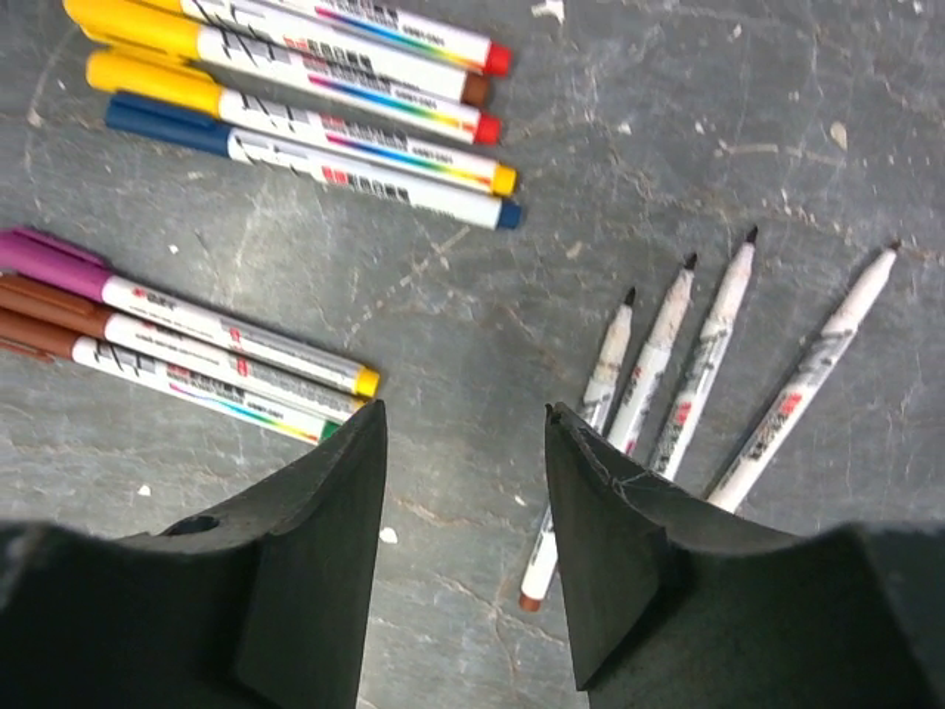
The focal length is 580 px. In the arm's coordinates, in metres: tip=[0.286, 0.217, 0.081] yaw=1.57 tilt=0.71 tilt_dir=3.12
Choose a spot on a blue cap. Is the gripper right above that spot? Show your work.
Blue cap: at (145, 117)
Where the gripper would land: (461, 367)
Gap right in the picture ≈ -0.103 m
Gap up in the picture ≈ 0.086 m
Picture right, in the arm's axes = (cos(yaw), sin(yaw)) = (cos(1.57), sin(1.57)) = (0.001, 1.000)
Picture up, in the arm's axes = (-sin(yaw), cos(yaw)) = (-1.000, 0.001)
Move = gap right * picture right + gap up * picture up = -0.103 * (0.001, 1.000) + 0.086 * (-1.000, 0.001) = (-0.086, -0.103) m
New position = tip + move = (0.286, 0.217) + (-0.086, -0.103) = (0.200, 0.114) m
Length of the move = sqrt((-0.086)^2 + (-0.103)^2) = 0.134 m
Lined up (within 0.02 m)? 0.134 >= 0.02, so no
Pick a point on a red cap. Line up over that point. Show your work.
Red cap: at (490, 126)
Where the gripper would land: (461, 367)
Gap right in the picture ≈ 0.010 m
Gap up in the picture ≈ 0.084 m
Picture right, in the arm's axes = (cos(yaw), sin(yaw)) = (cos(1.57), sin(1.57)) = (0.001, 1.000)
Picture up, in the arm's axes = (-sin(yaw), cos(yaw)) = (-1.000, 0.001)
Move = gap right * picture right + gap up * picture up = 0.010 * (0.001, 1.000) + 0.084 * (-1.000, 0.001) = (-0.084, 0.010) m
New position = tip + move = (0.286, 0.217) + (-0.084, 0.010) = (0.202, 0.227) m
Length of the move = sqrt((-0.084)^2 + 0.010^2) = 0.085 m
Lined up before moving (within 0.02 m)? 0.085 >= 0.02, so no
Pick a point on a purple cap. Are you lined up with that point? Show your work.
Purple cap: at (34, 254)
Where the gripper would land: (461, 367)
Gap right in the picture ≈ -0.146 m
Gap up in the picture ≈ 0.042 m
Picture right, in the arm's axes = (cos(yaw), sin(yaw)) = (cos(1.57), sin(1.57)) = (0.001, 1.000)
Picture up, in the arm's axes = (-sin(yaw), cos(yaw)) = (-1.000, 0.001)
Move = gap right * picture right + gap up * picture up = -0.146 * (0.001, 1.000) + 0.042 * (-1.000, 0.001) = (-0.042, -0.146) m
New position = tip + move = (0.286, 0.217) + (-0.042, -0.146) = (0.244, 0.071) m
Length of the move = sqrt((-0.042)^2 + (-0.146)^2) = 0.152 m
Lined up (within 0.02 m)? 0.152 >= 0.02, so no
